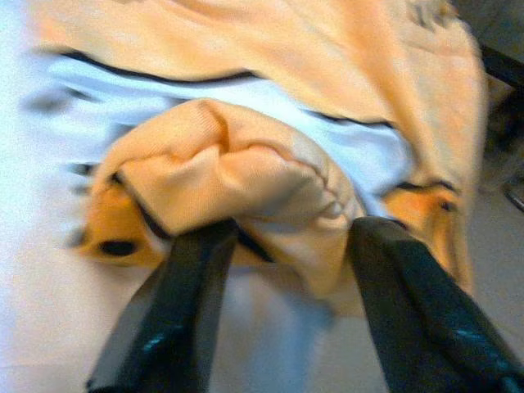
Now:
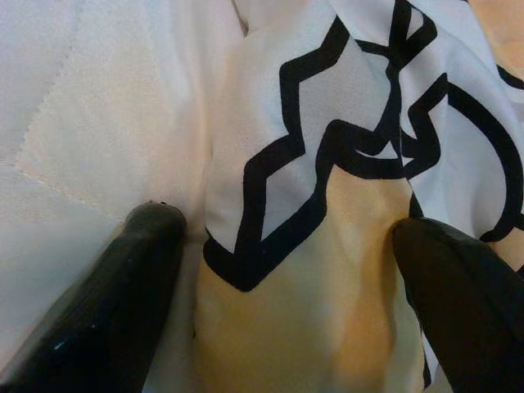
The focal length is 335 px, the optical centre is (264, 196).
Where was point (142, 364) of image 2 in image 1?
on the gripper
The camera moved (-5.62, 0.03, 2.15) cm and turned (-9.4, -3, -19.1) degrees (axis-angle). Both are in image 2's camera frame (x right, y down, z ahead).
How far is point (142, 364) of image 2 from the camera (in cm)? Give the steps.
In image 1: it moves with the camera, so can't triangulate
Depth by eye: about 7.3 cm
